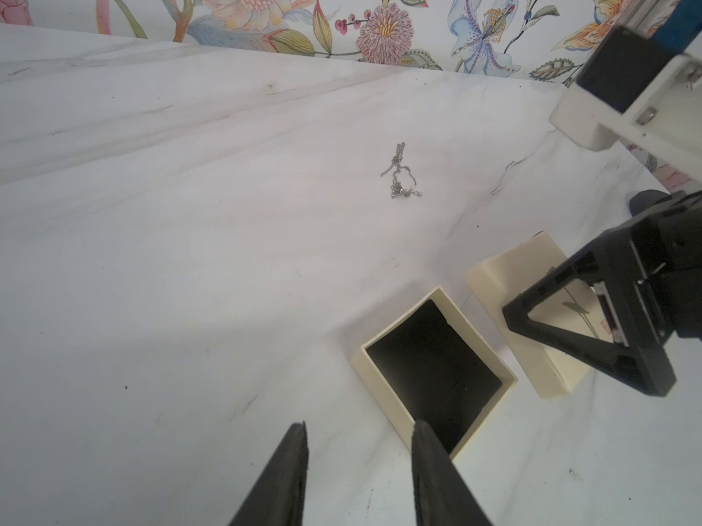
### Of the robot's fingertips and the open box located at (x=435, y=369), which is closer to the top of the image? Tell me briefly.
The open box located at (x=435, y=369) is nearer the top of the image than the robot's fingertips.

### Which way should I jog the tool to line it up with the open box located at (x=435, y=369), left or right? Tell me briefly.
Right.

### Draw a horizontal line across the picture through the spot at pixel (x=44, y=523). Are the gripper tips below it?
No.

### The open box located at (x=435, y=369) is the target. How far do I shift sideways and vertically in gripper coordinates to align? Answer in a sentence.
Move the gripper 54 millimetres to the right and 75 millimetres down.

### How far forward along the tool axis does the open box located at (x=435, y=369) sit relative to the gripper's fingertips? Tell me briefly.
That'd be 105 millimetres.

